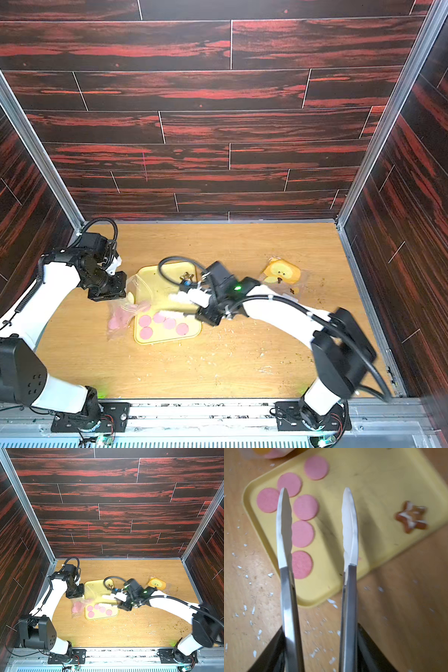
Check whether the tray at (378, 486) sits less than 100 mm away from the jaw tips. no
